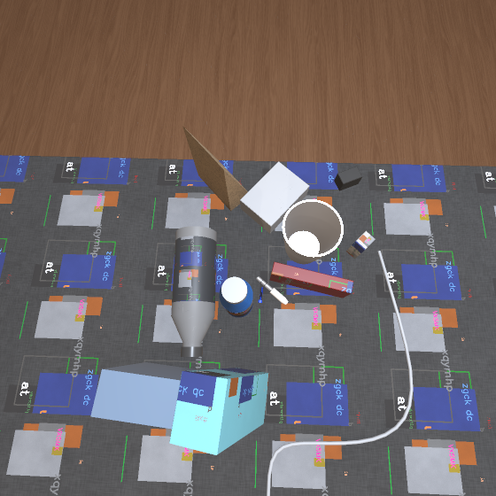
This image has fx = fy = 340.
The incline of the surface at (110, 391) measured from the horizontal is 0°.
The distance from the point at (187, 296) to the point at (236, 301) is 10.0 centimetres.
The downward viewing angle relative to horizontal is 74°.
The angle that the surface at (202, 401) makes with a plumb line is 73°.
